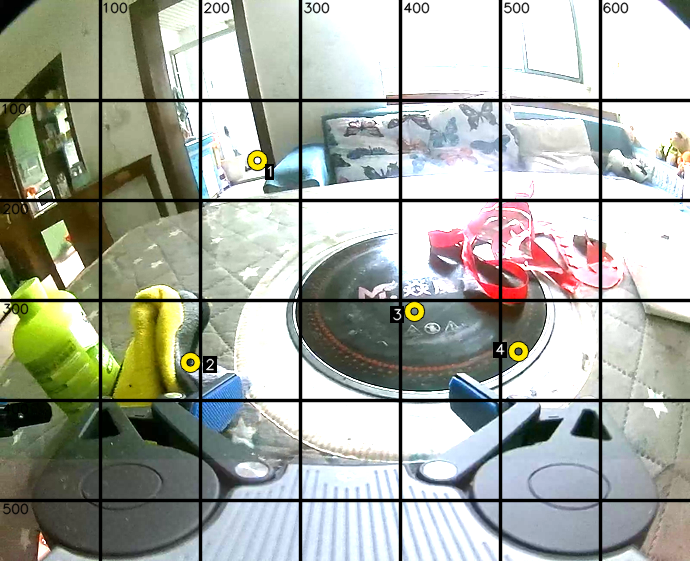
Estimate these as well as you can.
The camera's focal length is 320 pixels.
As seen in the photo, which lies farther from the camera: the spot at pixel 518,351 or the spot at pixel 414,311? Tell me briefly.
The more distant is the spot at pixel 414,311.

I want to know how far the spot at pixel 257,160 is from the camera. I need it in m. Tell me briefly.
Maybe 3.874 m.

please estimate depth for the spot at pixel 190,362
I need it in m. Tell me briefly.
Somewhere near 0.222 m.

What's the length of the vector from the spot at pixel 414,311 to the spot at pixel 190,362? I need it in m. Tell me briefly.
Estimated: 0.180 m.

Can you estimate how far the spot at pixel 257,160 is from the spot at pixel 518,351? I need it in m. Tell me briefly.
Estimated: 4.317 m.

